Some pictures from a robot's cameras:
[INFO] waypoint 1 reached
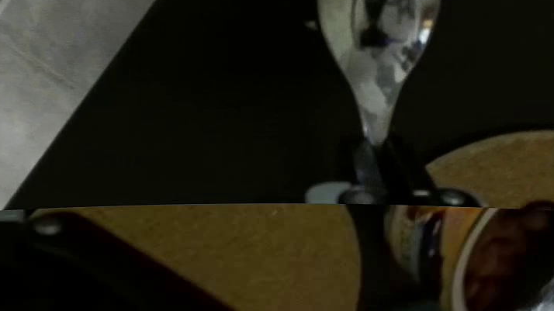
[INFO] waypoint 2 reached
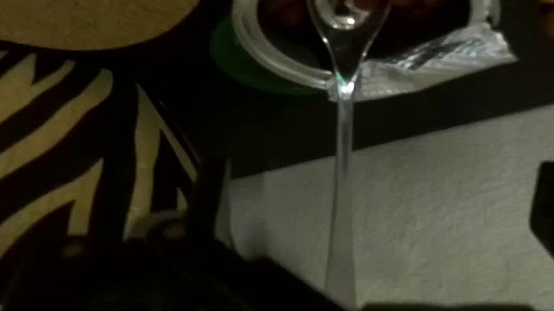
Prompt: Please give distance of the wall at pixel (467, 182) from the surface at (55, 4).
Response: 260 mm

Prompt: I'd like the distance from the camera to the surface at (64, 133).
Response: 274 mm

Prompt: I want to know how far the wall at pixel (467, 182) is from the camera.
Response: 360 mm

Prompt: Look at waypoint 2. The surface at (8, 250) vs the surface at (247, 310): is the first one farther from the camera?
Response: yes

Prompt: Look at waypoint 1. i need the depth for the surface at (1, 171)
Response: 1005 mm

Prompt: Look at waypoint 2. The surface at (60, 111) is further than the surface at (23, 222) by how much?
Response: 53 mm

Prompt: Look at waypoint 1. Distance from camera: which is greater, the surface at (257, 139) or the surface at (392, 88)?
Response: the surface at (257, 139)

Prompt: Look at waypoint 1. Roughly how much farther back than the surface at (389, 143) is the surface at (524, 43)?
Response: 63 mm

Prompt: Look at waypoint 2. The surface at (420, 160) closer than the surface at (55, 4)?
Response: no

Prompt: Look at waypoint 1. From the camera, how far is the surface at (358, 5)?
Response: 158 mm

